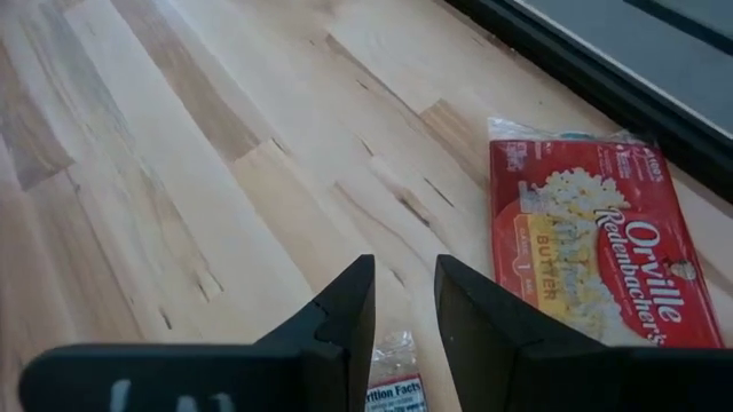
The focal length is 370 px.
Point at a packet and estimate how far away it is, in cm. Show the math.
Pixel: (597, 262)
Edges: (491, 233), (687, 233)
Span in the image = 687 - 491 = 196 px
Actual span ~ 11.0 cm
Depth = focal length * actual span / span in the image = 370 * 11.0 / 196 = 20.8 cm
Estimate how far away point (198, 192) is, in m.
0.26
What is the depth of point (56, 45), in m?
0.34
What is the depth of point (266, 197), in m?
0.25
